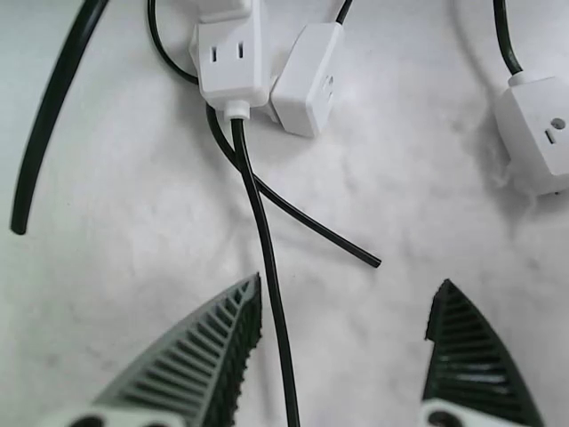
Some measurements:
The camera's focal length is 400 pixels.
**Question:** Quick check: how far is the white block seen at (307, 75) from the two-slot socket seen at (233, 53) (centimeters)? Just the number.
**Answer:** 3.2

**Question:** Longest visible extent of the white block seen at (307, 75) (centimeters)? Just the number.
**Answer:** 4.9

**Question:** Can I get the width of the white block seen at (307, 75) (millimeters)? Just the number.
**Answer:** 24

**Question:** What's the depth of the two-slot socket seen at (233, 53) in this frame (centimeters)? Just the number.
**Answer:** 16.5

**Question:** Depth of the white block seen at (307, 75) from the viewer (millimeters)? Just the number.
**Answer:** 169

